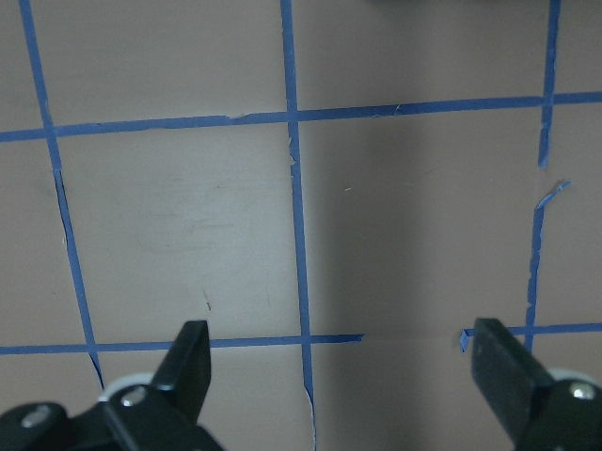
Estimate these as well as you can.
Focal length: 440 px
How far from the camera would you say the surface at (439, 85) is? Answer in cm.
40.9 cm

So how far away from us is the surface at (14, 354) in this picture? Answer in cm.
49.2 cm

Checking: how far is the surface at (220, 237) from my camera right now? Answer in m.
0.449 m

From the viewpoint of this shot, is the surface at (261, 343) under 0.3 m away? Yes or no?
no

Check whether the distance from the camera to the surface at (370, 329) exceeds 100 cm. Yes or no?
no

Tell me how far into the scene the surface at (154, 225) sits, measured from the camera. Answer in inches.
17.6 in

